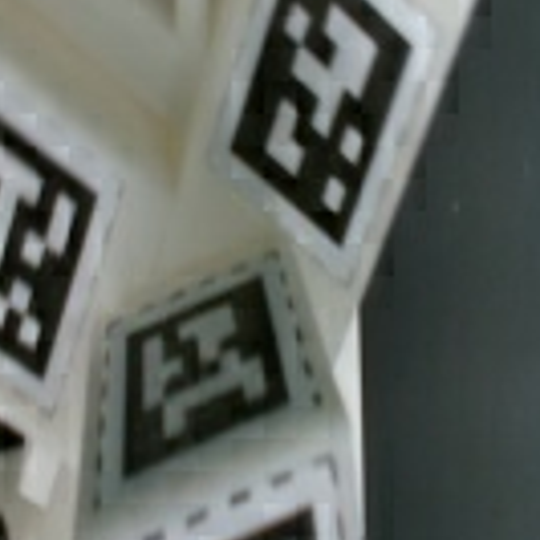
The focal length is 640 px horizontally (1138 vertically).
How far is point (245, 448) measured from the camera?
0.231ft

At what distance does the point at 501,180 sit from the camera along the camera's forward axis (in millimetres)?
213

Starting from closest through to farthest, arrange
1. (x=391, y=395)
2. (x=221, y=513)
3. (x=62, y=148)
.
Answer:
1. (x=221, y=513)
2. (x=62, y=148)
3. (x=391, y=395)

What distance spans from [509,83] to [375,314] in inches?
2.34

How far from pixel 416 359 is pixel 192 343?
15.7cm

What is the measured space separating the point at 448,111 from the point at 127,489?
0.157 metres

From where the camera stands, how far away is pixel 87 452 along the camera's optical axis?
0.251 feet

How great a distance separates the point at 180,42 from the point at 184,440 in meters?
0.036

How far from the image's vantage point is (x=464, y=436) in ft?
0.790

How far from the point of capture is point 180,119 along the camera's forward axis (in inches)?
3.84

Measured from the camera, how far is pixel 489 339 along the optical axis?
0.755ft

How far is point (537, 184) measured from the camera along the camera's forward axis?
21.5cm

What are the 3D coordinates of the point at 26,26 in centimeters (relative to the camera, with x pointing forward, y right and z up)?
(9.0, -3.5, 2.0)

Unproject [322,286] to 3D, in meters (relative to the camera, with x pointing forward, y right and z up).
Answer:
(0.101, 0.008, -0.001)

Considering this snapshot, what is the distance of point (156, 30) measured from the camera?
0.093m

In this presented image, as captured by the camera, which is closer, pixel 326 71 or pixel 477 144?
pixel 326 71

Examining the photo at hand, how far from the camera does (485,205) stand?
0.215 metres

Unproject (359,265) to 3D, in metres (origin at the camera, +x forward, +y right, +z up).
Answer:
(0.102, 0.014, 0.000)

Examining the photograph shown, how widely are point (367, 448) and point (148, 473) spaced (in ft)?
0.574

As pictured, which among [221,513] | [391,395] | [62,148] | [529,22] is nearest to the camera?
[221,513]

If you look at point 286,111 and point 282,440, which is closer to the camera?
point 282,440
